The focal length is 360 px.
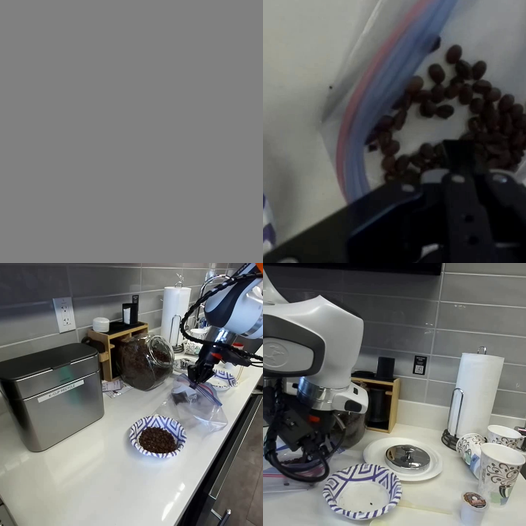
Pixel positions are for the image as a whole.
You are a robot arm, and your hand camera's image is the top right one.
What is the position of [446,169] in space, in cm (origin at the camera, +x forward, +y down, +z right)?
(14.2, 1.5, 2.1)

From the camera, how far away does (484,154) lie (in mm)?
209

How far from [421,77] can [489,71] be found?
0.04 metres

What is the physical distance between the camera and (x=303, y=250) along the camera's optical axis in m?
0.09

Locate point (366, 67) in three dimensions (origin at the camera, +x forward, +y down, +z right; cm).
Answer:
(16.8, -3.0, -1.3)

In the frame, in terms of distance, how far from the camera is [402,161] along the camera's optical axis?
193 mm

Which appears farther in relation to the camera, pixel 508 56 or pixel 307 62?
pixel 508 56

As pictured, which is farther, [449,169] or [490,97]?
[490,97]

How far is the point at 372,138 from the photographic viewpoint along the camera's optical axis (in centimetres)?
18.3

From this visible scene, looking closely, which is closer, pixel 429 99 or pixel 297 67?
pixel 297 67

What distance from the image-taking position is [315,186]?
185mm

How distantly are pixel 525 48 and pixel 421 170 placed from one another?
0.09 meters

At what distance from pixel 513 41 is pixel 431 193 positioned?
0.350 feet

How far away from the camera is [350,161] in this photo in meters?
0.18

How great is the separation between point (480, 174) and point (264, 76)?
0.322 ft

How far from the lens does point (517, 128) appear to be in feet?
0.69

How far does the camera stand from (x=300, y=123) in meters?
0.17
